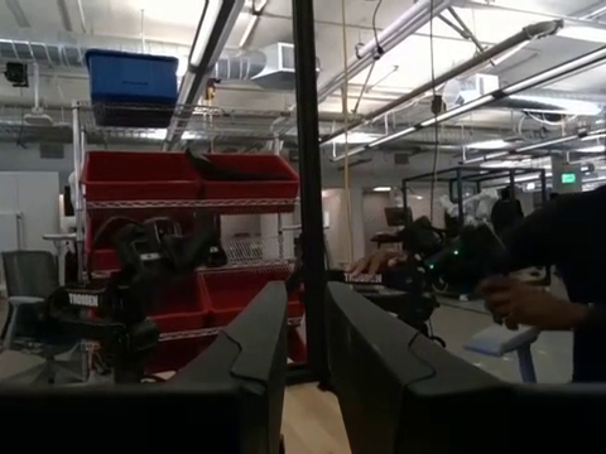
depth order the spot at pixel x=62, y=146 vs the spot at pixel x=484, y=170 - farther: spot at pixel x=484, y=170
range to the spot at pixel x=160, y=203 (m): 1.93
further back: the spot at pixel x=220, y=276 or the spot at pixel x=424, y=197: spot at pixel x=424, y=197
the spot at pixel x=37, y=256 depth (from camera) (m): 2.74
